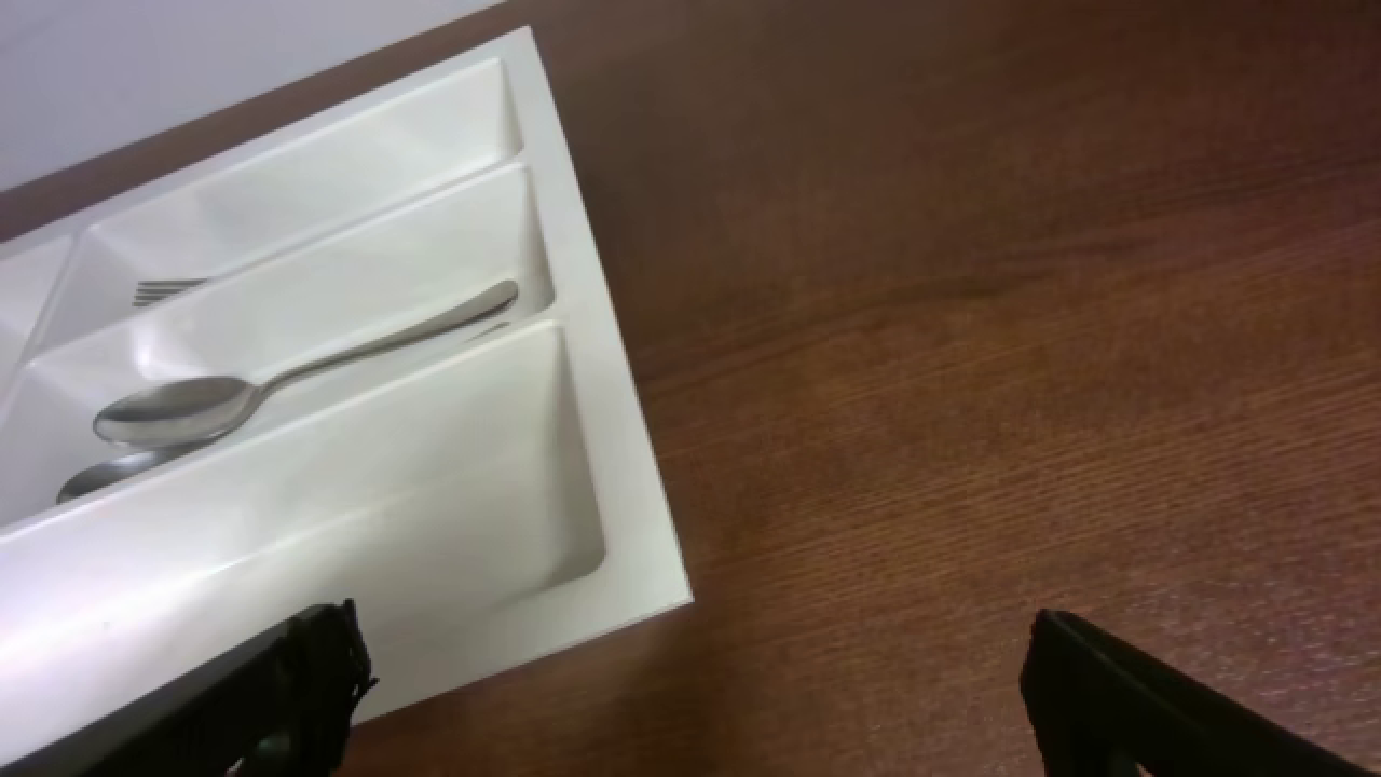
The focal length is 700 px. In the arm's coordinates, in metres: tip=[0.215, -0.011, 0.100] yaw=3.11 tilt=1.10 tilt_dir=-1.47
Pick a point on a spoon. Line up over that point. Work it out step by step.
Spoon: pixel (182, 409)
Spot straight below the gripper: (791, 774)
Offset right in the picture ≈ -0.256 m
Offset up in the picture ≈ 0.149 m
Picture right, in the arm's axes = (cos(yaw), sin(yaw)) = (cos(3.11), sin(3.11)) = (-1.000, 0.032)
Picture up, in the arm's axes = (-sin(yaw), cos(yaw)) = (-0.032, -1.000)
Move = offset right · picture right + offset up · picture up = -0.256 · (-1.000, 0.032) + 0.149 · (-0.032, -1.000) = (0.251, -0.157) m
New position = tip + move = (0.215, -0.011) + (0.251, -0.157) = (0.466, -0.168) m
Distance to move = √(0.251² + (-0.157)²) = 0.296 m
Lined up to begin with (within 0.02 m)? 0.296 ≥ 0.02, so no
